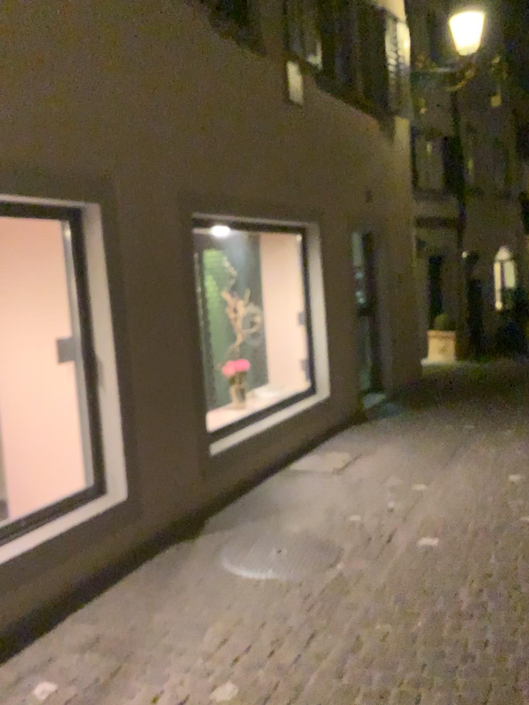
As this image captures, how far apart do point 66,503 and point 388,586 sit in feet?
5.92

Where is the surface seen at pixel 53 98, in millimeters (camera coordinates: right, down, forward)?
(-1099, -1321, 3709)

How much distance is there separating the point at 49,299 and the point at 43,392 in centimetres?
56

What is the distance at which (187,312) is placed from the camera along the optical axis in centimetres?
486

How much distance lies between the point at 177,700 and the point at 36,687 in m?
0.61

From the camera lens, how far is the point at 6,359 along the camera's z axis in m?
4.33

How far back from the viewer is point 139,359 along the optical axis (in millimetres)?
4484

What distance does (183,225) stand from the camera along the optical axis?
489cm

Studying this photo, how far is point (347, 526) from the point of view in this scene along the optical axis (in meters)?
4.41

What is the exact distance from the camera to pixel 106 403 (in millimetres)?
4161

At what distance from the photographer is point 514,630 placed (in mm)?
3002

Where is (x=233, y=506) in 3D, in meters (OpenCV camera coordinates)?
(-0.21, 1.05, 4.92)

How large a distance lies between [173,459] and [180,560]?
839mm

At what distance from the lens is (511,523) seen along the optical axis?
4179 mm

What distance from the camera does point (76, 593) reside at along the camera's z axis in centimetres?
370

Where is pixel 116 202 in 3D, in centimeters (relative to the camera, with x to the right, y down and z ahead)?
(-87, -88, 421)

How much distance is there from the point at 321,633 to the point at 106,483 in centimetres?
162

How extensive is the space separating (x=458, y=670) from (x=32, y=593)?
200 centimetres
